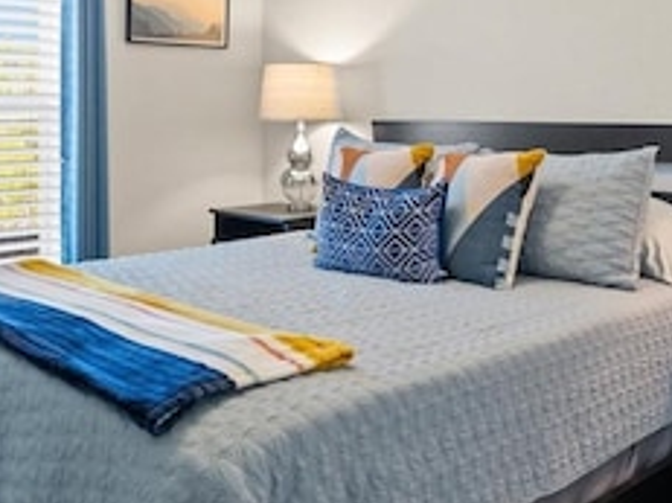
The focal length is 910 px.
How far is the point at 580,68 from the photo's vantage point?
342 centimetres

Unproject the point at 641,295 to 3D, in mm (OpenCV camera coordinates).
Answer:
(863, 112, 2631)

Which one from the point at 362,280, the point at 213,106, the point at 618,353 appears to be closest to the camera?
the point at 618,353

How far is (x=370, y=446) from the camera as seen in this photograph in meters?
1.71

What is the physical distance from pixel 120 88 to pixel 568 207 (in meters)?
2.31

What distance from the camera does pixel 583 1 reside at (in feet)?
11.0

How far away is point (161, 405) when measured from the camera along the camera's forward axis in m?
1.57

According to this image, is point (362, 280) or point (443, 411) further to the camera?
point (362, 280)

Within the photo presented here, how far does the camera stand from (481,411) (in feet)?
6.37

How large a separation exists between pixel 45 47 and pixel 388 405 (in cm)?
286

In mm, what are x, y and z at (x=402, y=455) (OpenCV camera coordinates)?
(123, 369, 1766)

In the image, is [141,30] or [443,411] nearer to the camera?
[443,411]

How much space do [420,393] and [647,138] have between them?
1.81 metres

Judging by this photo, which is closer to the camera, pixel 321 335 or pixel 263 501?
pixel 263 501

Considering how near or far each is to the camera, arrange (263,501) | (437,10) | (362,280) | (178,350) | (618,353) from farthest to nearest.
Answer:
(437,10) > (362,280) > (618,353) > (178,350) > (263,501)

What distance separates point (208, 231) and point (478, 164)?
2.08 metres

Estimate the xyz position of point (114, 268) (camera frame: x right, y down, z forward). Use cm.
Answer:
(-70, 5, 289)

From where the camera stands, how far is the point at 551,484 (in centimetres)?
212

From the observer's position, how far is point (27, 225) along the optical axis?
4.02 metres

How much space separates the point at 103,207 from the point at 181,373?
2.52 m

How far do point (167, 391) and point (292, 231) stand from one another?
2396 millimetres

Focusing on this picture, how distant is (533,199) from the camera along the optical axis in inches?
112

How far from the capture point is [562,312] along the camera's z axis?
7.85ft
